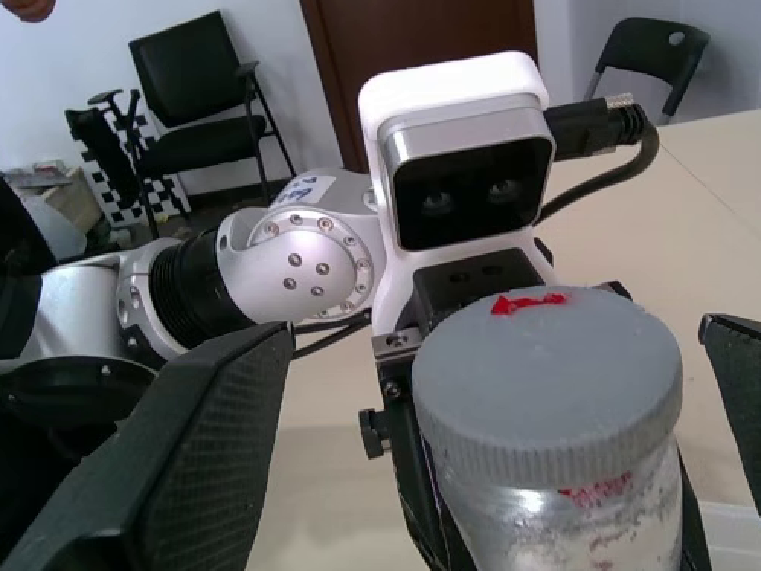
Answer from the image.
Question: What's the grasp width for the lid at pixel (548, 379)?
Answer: 0.042 m

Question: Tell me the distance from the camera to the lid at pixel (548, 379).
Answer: 0.094 m

